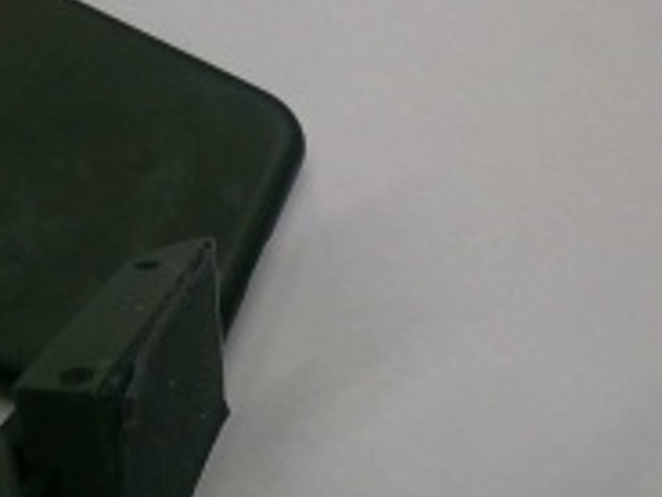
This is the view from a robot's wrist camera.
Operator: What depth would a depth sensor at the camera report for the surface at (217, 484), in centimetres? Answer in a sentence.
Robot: Looking through the camera, the surface at (217, 484) is about 14 centimetres away.
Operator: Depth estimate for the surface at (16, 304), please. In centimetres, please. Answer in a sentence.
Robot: The camera sees the surface at (16, 304) at a depth of 13 centimetres.
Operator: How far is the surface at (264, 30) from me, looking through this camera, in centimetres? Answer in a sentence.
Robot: The camera is separated from the surface at (264, 30) by 19 centimetres.
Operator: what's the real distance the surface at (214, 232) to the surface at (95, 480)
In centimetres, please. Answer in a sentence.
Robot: The distance of the surface at (214, 232) from the surface at (95, 480) is about 8 centimetres.
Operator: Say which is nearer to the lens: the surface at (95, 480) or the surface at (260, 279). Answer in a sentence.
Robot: In the depth comparison of the surface at (95, 480) and the surface at (260, 279), the closer one is the surface at (95, 480).
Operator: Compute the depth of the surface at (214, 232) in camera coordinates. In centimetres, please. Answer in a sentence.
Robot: The estimated depth of the surface at (214, 232) from the camera is 15 centimetres.
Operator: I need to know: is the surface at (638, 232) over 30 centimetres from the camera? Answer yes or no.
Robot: No
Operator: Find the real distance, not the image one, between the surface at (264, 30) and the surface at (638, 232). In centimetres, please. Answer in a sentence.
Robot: Measured point to point, the surface at (264, 30) and the surface at (638, 232) are 11 centimetres apart.
